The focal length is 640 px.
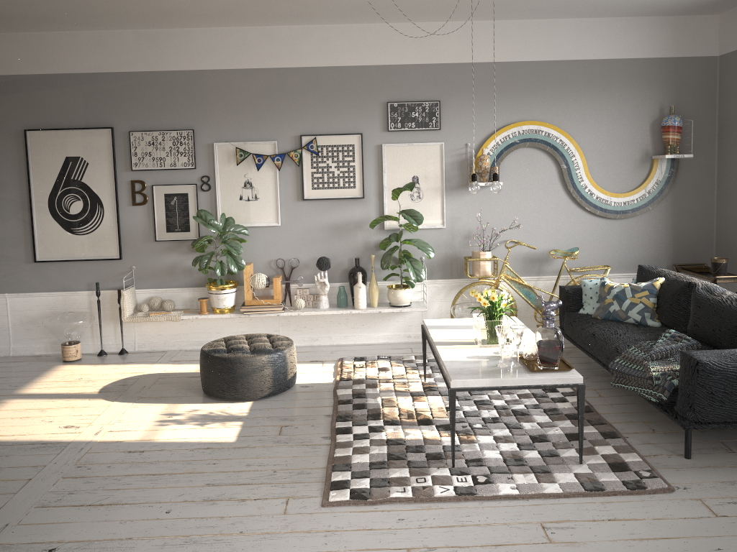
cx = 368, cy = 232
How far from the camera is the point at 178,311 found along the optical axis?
19.2 feet

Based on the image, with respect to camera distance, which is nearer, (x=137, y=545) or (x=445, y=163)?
(x=137, y=545)

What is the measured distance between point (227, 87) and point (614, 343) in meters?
3.97

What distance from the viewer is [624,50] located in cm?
593

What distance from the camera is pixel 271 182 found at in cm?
595

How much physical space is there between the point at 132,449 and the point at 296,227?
2669 millimetres

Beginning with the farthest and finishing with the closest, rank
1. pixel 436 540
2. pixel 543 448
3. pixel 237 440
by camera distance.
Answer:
pixel 237 440 → pixel 543 448 → pixel 436 540

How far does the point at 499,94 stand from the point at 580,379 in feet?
10.7

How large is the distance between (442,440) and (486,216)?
272 centimetres

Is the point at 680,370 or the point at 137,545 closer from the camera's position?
the point at 137,545

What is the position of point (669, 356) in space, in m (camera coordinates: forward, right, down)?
(3.94, 1.86, 0.77)

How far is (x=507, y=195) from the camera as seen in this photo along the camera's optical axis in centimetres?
603

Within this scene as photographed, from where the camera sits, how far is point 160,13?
5.28 m

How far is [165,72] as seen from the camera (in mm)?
5863

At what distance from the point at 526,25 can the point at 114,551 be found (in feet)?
17.1

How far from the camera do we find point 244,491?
10.8 ft

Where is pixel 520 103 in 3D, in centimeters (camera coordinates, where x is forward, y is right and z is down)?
(595, 142, -121)

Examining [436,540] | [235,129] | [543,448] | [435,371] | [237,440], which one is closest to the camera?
[436,540]

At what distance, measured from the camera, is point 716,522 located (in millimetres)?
2889

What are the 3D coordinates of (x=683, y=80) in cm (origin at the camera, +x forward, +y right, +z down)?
(597, 295, -142)

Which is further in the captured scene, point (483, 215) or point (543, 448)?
point (483, 215)

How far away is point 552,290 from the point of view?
593 cm

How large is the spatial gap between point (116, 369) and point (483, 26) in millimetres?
4488
